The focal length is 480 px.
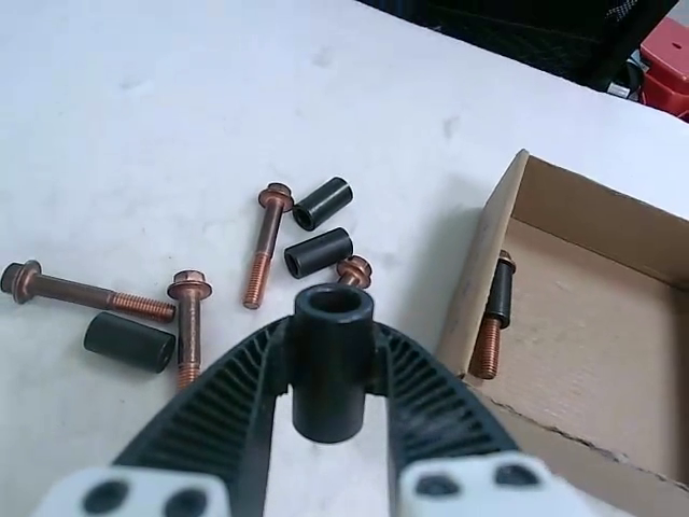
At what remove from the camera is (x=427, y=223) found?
1.003 ft

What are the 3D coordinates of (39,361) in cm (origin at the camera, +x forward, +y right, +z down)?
(21.6, -13.9, 4.5)

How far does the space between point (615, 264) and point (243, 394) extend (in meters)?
0.285

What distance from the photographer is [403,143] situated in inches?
13.55

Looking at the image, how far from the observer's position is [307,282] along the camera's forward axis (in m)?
0.264

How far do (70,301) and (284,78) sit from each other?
220mm

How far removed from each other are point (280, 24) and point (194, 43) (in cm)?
7.7

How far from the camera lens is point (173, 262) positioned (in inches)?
10.12

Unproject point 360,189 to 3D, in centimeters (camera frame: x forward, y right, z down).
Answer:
(31.2, 0.4, -4.5)

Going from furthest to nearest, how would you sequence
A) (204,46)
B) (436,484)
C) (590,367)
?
(204,46) → (590,367) → (436,484)

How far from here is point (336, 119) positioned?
0.346 meters

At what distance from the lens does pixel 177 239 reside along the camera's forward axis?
0.266 metres

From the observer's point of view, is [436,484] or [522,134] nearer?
[436,484]

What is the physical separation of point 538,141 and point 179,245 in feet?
0.899

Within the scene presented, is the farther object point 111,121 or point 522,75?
point 522,75

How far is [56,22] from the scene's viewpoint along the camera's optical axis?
0.353 metres

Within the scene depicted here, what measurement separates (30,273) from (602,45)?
0.727 meters

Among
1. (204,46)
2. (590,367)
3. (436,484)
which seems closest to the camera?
(436,484)

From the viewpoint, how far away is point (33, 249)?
0.245 m

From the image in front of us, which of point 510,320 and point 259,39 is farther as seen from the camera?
point 259,39

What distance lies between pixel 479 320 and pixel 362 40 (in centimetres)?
29.3

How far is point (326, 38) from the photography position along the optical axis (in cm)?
40.2

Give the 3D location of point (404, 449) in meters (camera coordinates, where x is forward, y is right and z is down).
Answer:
(0.085, 0.009, 0.033)
